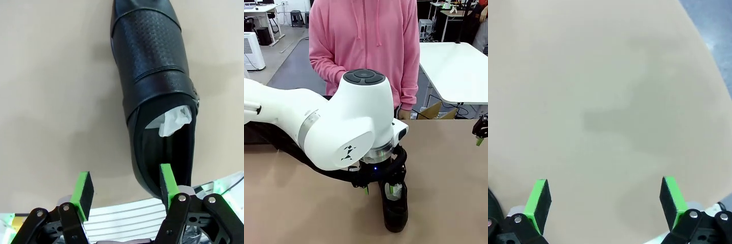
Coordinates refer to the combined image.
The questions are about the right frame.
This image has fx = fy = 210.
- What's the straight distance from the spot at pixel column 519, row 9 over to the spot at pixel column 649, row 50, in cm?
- ~21.9 cm
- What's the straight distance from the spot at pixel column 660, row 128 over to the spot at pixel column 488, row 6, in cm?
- ~36.3 cm
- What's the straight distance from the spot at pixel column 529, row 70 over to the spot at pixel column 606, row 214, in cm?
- ~27.4 cm
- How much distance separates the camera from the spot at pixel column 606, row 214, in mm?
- ~341 mm
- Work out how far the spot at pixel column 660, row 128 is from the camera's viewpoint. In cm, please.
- ~31.7 cm
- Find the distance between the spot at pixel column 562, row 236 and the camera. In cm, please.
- ~35.0 cm
